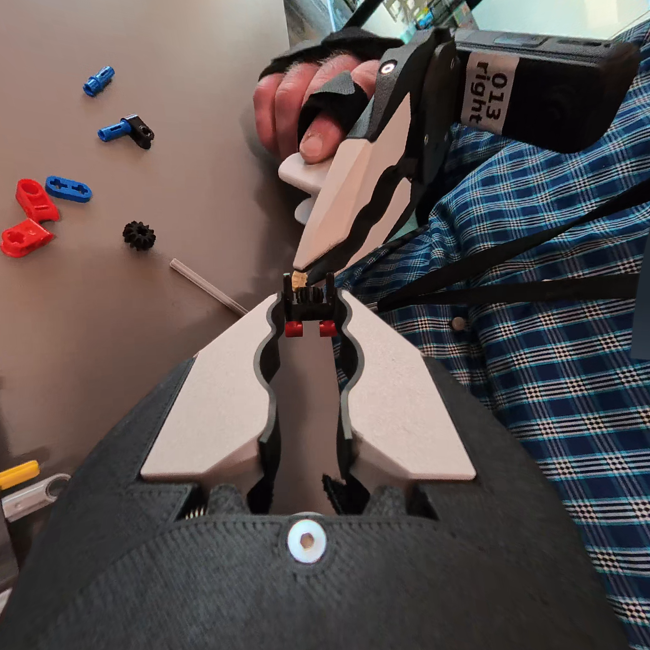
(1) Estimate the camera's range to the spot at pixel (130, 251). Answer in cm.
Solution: Roughly 14.1 centimeters.
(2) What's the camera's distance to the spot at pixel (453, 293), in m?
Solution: I'd say 0.225 meters.
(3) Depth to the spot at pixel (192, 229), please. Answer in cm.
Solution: 17.0 centimeters or so.
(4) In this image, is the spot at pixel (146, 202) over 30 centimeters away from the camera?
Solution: No.
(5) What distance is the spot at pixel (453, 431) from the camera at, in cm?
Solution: It's 7.3 centimeters away.
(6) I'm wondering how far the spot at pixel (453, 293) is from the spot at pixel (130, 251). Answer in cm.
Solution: roughly 20.1 centimeters
